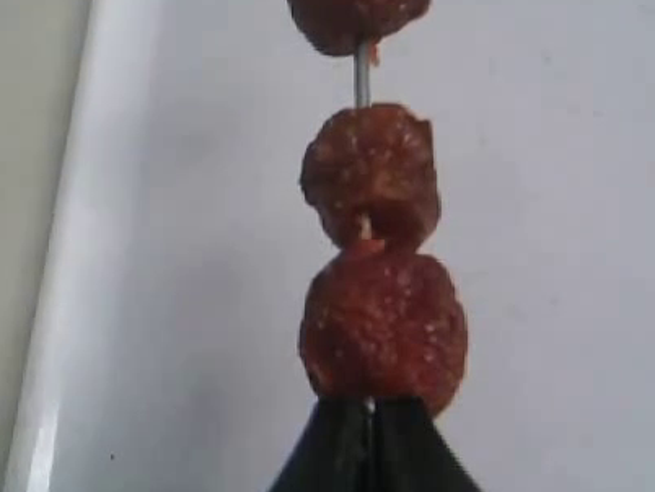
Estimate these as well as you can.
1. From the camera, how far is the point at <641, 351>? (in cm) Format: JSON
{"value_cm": 14.8}
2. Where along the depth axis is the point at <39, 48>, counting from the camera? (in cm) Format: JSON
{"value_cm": 26.1}
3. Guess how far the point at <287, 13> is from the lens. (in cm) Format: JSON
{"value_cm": 21.7}
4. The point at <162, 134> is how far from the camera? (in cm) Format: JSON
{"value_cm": 22.1}
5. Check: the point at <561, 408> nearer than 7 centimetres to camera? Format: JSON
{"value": false}
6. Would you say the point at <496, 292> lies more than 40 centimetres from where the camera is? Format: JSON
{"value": false}
